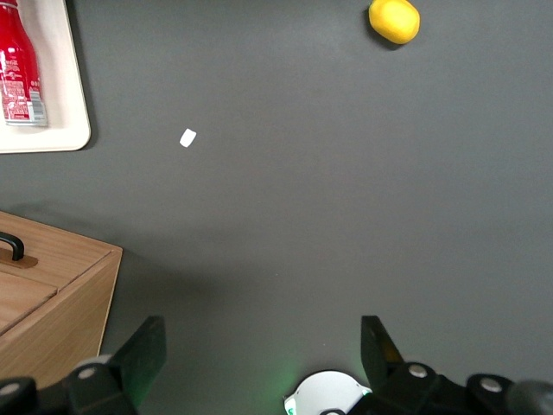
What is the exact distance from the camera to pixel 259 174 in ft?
1.90

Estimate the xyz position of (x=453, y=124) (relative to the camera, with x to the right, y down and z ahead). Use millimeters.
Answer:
(295, -143, 564)

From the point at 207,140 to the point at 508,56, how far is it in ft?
1.68

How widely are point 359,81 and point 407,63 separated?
83mm

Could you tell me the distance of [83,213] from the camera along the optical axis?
59.0cm

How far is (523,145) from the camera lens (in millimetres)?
576

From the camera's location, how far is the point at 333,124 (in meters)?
0.56

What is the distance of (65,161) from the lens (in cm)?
56.6

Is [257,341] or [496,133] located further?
[257,341]

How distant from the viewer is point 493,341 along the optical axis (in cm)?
68.3

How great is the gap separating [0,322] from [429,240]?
0.65m

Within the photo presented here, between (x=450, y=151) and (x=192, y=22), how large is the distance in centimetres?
47.8

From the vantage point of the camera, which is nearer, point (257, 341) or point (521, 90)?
point (521, 90)

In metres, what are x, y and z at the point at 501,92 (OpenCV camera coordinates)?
(0.371, -0.193, 0.552)

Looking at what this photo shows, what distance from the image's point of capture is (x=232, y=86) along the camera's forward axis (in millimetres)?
540

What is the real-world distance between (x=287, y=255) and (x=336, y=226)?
105 mm

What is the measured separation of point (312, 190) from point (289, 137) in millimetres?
102

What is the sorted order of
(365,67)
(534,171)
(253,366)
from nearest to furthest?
(365,67) → (534,171) → (253,366)

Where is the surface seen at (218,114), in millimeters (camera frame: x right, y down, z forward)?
(-103, -155, 551)

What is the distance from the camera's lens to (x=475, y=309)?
0.66 m

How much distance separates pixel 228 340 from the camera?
2.181 feet

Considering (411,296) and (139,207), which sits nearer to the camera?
(139,207)

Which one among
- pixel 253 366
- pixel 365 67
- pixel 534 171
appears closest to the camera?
pixel 365 67
